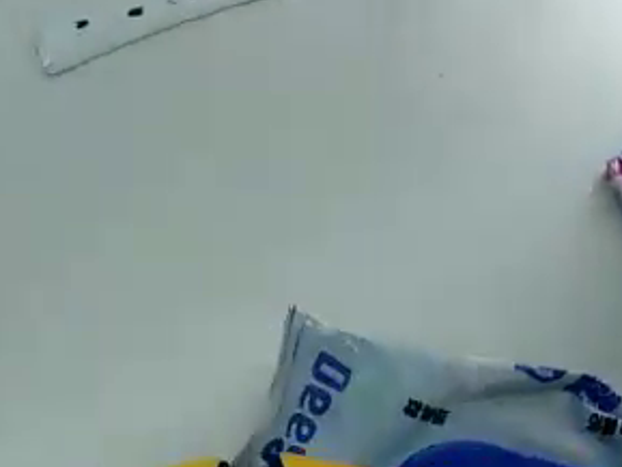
(1) Let me know the depth of the spot at [134, 274].
Solution: 15.7 centimeters
(2) The spot at [22, 184] and the spot at [399, 409]: which one is nearer to the camera?
Solution: The spot at [399, 409]
(3) I need to know: is the spot at [162, 35] over 40 centimeters from the camera? Return a boolean.
Solution: False
(4) Hey, which is nearer the camera, the spot at [401, 416] or the spot at [119, 74]?
Solution: The spot at [401, 416]
(5) What distance is the spot at [362, 106] from the camera at?
Solution: 20.6 centimeters
(6) What's the length of the vector from the spot at [362, 106] to the spot at [22, 184]?
Solution: 15.9 centimeters
(7) How long would a straight line from the spot at [162, 35] to the spot at [134, 274] be?
Solution: 14.0 centimeters
